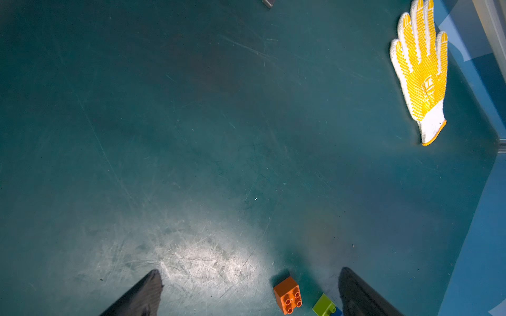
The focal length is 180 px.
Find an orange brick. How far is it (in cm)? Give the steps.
Location: (287, 291)
Edge pixels: (277, 303), (299, 289)
Apparent size = √((299 - 277)² + (303 - 289)²) = 26 px
True size ≈ 3.5 cm
Distance = focal length · true size / apparent size = 180 · 3.5 / 26 = 24.2 cm
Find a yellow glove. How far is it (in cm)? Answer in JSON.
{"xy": [419, 55], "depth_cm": 28.8}
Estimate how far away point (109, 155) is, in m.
0.16
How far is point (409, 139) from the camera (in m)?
0.34
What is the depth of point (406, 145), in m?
0.34
